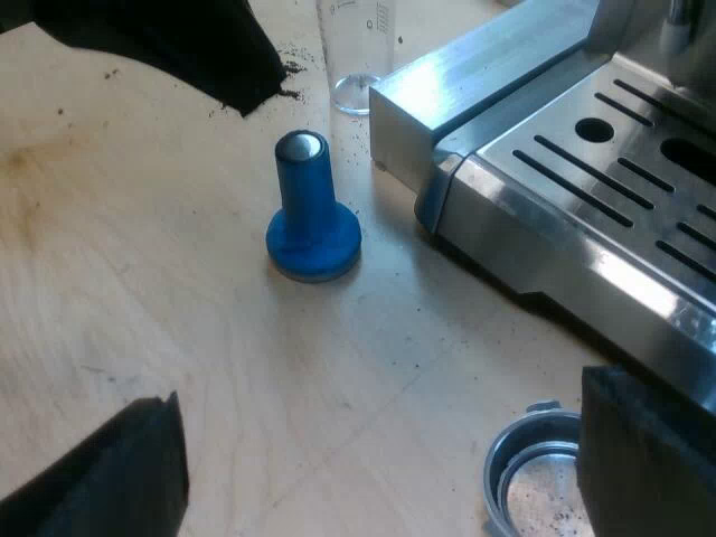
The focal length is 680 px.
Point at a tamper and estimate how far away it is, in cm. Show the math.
Location: (311, 218)
Opposite edges: (309, 282), (323, 135)
Span in the image = √((323 − 309)² + (282 − 135)²) = 148 px
Actual span ≈ 7.7 cm
Depth = focal length × actual span ÷ span in the image = 680 × 7.7 ÷ 148 = 35.4 cm
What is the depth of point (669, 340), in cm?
27.9
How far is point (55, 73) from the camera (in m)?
0.475
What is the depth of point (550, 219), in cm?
30.7
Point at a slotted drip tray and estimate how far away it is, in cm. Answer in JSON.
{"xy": [627, 167], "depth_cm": 32.6}
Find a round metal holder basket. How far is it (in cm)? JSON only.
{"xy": [534, 476], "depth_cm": 29.0}
